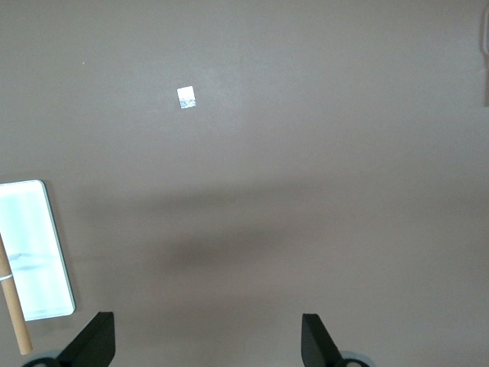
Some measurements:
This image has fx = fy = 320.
Distance of the small white tag from the lens? Answer: 0.50 m.
Does the small white tag appear on the left or right relative to the tool tip? Answer: Left.
In the wrist image, what vertical offset does the small white tag have from the end effector's pointing axis? Answer: Up by 0.19 m.
